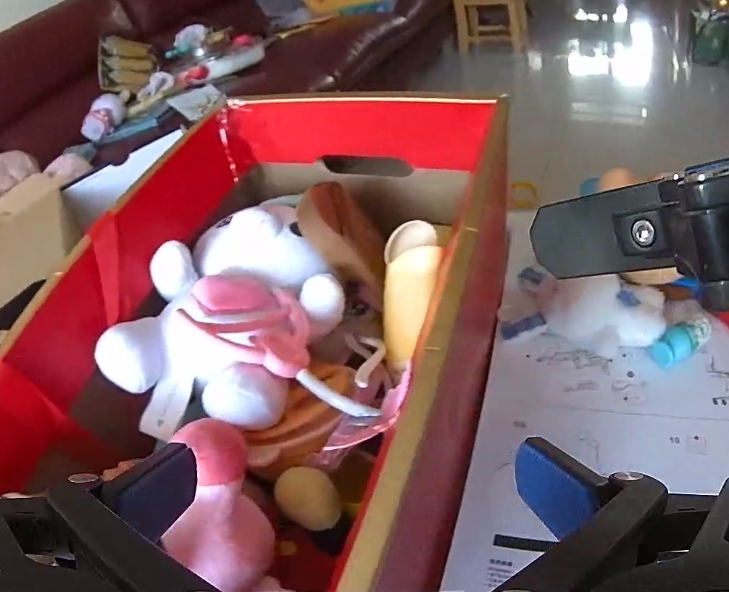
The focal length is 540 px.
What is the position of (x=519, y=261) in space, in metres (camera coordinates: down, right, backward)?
(-0.038, 0.167, -0.571)

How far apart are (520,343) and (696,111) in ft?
6.58

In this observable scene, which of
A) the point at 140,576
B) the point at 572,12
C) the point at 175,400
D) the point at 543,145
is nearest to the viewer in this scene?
the point at 140,576

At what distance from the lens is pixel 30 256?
61.4 cm

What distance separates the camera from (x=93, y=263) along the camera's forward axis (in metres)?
0.36

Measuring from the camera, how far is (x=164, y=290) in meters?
0.40

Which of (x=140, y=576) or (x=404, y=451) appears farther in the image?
(x=404, y=451)

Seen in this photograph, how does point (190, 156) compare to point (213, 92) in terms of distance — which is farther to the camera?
point (213, 92)

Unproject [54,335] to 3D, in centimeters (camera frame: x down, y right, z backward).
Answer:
(2.5, -21.2, -32.7)

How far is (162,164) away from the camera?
0.42 m

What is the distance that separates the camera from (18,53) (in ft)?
4.03

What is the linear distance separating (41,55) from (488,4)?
2193 mm

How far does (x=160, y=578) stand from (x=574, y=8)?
404.4 cm

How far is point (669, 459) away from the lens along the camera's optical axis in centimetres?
37.2

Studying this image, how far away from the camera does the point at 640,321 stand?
43.9 centimetres

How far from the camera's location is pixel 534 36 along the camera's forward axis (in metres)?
2.75

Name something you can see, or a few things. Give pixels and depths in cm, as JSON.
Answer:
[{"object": "pink plush", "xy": [213, 499], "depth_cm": 22.6}, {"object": "white plush", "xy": [604, 311], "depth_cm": 43.8}, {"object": "white instruction sheet", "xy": [626, 405], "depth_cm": 42.0}, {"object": "red cardboard box", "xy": [452, 332], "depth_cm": 25.0}]

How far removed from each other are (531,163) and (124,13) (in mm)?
1475
